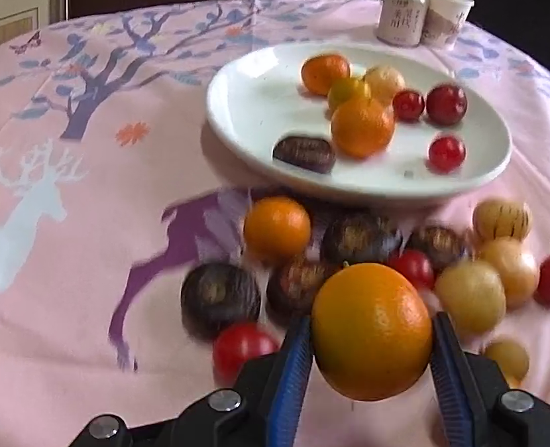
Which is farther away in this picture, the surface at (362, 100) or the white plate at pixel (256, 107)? white plate at pixel (256, 107)
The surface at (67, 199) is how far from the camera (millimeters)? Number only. 269
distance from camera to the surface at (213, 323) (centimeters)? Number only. 18.8
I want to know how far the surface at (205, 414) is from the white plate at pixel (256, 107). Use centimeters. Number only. 30.5
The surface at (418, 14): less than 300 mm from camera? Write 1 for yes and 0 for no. 0
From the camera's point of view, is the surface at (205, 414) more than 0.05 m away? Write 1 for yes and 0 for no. 1
